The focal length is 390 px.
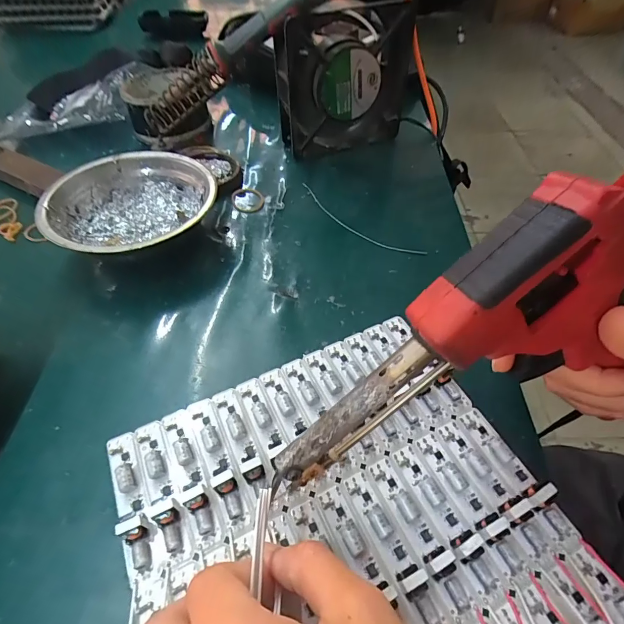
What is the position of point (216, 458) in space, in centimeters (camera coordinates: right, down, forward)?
(-5.1, 7.8, 20.7)

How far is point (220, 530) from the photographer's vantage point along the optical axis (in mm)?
186

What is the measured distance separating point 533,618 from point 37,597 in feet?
0.706

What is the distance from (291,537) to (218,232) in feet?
0.777

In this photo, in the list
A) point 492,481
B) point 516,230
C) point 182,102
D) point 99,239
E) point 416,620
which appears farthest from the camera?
point 182,102

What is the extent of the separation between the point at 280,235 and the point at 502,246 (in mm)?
208

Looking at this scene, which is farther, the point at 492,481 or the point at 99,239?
the point at 99,239

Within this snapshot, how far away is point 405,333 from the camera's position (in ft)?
0.835

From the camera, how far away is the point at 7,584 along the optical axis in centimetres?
17.3

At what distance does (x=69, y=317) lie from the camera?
0.892 feet

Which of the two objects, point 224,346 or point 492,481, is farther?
point 224,346

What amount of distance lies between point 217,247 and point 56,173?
0.185m

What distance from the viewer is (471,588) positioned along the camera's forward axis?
0.170 m

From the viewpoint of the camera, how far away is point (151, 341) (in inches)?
10.09

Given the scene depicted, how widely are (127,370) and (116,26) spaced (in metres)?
0.793

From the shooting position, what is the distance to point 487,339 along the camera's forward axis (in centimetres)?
14.6

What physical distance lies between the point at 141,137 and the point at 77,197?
5.89 inches

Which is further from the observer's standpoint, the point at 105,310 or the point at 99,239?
the point at 99,239

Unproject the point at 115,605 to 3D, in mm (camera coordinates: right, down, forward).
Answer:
(-86, 128, 169)

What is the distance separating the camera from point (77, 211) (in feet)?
1.038

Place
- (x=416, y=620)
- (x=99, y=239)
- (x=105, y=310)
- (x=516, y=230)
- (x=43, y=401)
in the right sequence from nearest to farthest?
(x=516, y=230), (x=416, y=620), (x=43, y=401), (x=105, y=310), (x=99, y=239)

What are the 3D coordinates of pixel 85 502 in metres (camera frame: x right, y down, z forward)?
(-0.115, 0.096, 0.195)

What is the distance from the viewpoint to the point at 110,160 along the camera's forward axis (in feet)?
1.100
